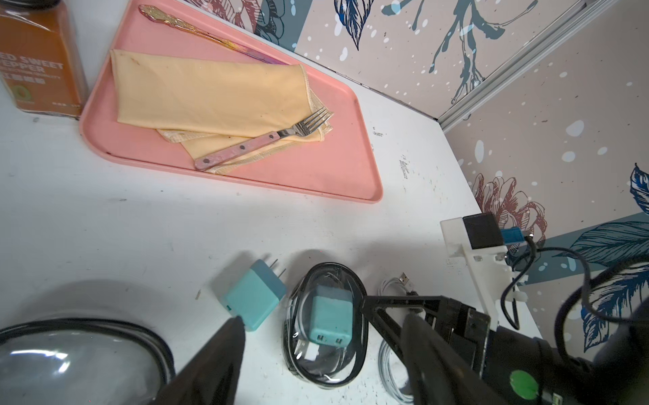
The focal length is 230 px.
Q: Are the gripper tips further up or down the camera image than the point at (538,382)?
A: up
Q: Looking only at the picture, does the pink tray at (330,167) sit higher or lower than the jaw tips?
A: higher
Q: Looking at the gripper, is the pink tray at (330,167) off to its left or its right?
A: right
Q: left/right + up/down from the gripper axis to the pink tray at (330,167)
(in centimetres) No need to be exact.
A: right: 1 cm, then down: 4 cm
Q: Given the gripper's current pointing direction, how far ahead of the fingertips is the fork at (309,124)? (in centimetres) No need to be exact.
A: 32 cm
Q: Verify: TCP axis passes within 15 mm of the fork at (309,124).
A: no
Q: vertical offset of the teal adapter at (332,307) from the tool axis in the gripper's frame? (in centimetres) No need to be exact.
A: down: 10 cm
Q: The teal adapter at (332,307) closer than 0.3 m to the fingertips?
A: yes
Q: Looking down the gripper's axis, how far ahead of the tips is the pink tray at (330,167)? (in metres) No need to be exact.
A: 0.28 m
